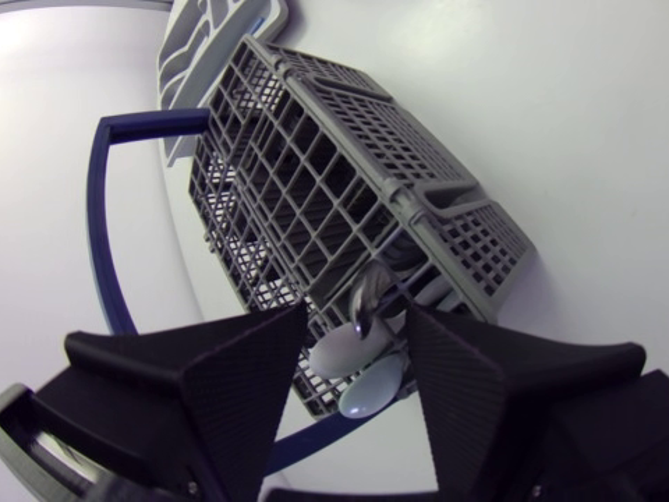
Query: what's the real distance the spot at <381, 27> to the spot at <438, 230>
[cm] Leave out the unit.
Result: 21.3
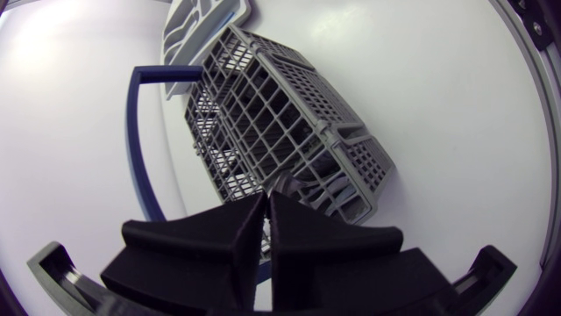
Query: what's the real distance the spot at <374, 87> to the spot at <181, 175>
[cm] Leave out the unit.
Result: 61.1
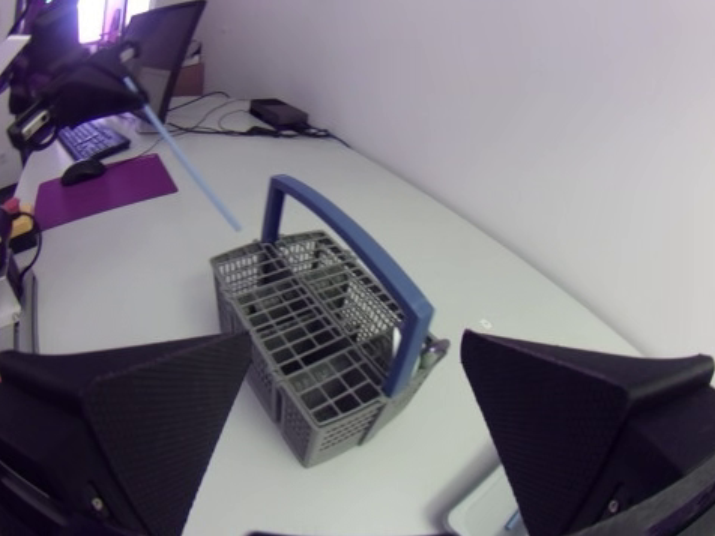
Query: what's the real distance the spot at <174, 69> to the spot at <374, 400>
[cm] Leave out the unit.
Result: 92.2
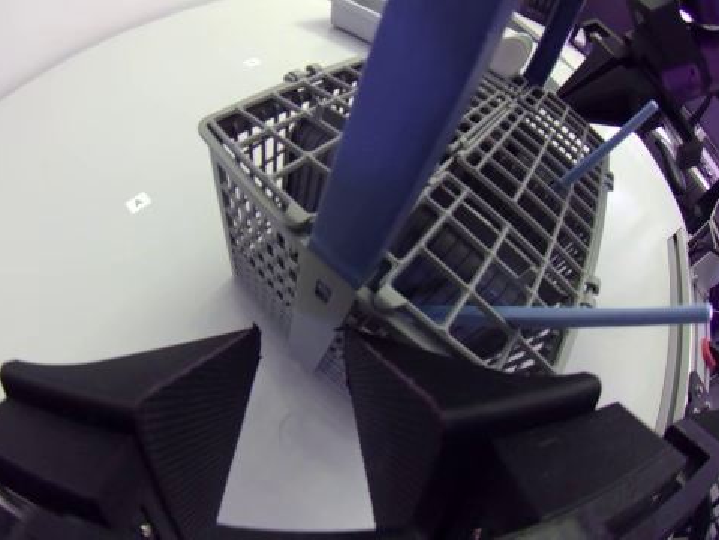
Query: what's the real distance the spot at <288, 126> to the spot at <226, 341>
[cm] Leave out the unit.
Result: 8.1
